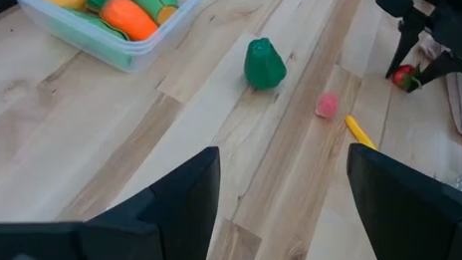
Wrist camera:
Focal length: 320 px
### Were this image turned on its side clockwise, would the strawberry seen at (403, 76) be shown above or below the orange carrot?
below

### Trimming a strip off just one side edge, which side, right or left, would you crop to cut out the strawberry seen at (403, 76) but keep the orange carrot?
right

